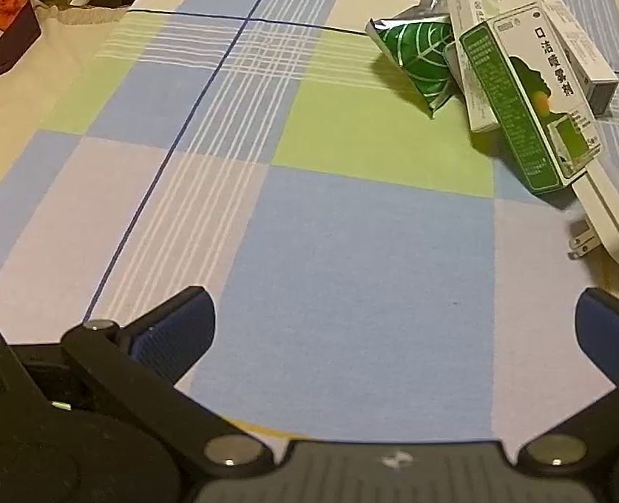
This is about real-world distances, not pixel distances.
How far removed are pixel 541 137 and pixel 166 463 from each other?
30.8 cm

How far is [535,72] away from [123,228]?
27.8cm

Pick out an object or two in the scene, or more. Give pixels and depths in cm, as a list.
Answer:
- white plug night light [616,223]: 26.3 cm
- green leaf-print sachet [420,56]: 38.7 cm

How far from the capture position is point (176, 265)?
32.0 cm

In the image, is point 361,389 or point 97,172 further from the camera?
point 97,172

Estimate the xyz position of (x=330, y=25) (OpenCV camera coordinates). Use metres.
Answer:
(0.015, -0.200, 0.464)

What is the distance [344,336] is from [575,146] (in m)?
0.188

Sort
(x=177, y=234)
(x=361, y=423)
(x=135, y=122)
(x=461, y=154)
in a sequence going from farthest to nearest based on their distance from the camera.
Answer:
(x=135, y=122) > (x=461, y=154) > (x=177, y=234) > (x=361, y=423)

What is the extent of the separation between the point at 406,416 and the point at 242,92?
0.272 m

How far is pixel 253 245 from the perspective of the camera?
32.8cm

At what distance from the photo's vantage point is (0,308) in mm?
302

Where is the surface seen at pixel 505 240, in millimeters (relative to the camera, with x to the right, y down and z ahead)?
(118, -5, 321)

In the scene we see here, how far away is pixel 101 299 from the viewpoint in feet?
1.004

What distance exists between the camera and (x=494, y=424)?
256 millimetres

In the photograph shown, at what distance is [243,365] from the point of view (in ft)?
0.926

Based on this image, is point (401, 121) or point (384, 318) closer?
point (384, 318)

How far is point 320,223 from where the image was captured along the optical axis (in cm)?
33.5

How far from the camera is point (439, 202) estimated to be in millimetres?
341
